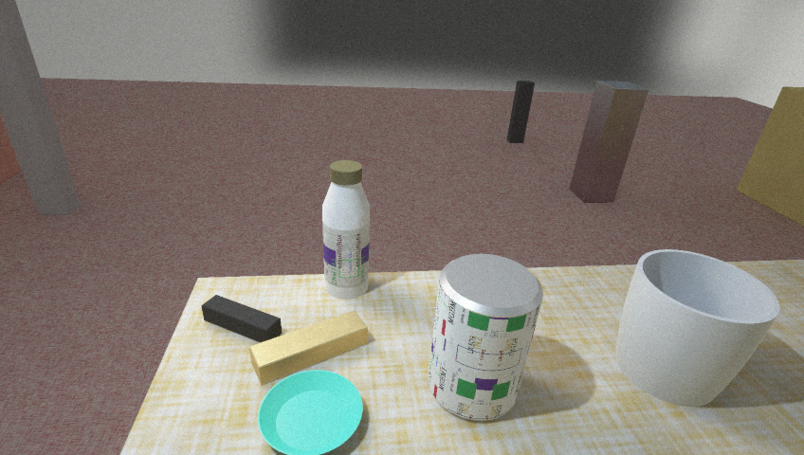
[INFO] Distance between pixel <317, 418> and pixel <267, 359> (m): 0.063
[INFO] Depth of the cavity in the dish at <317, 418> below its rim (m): 0.010
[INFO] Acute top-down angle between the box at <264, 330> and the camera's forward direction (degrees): 68
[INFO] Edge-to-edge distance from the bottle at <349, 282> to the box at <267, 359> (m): 0.042
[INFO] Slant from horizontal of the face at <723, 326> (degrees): 90
